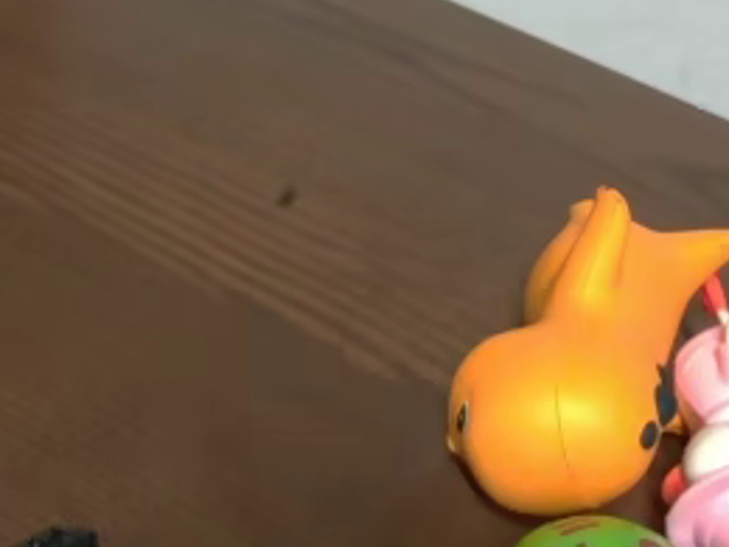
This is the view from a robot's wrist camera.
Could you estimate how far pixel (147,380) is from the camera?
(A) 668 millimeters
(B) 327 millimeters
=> (B) 327 millimeters
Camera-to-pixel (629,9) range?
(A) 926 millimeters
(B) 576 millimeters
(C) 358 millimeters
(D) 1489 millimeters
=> (B) 576 millimeters
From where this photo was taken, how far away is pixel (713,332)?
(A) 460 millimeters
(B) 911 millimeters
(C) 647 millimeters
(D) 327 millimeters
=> (D) 327 millimeters
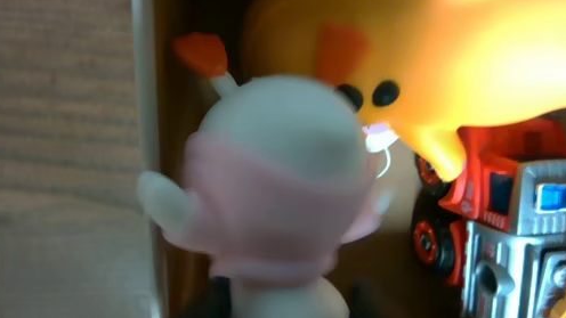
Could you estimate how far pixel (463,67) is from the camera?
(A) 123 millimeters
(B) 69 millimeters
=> (A) 123 millimeters
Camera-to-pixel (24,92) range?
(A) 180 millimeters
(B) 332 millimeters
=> (A) 180 millimeters
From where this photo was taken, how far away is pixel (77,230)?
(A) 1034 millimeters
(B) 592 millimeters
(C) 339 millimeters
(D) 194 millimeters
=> (D) 194 millimeters
